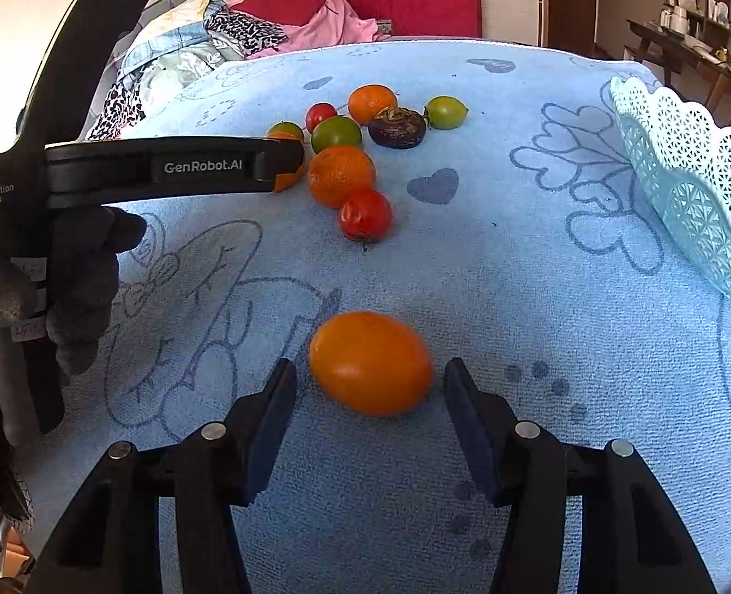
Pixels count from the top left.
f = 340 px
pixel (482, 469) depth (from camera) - 0.071m.
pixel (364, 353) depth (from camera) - 0.104m.
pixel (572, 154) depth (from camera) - 0.192m.
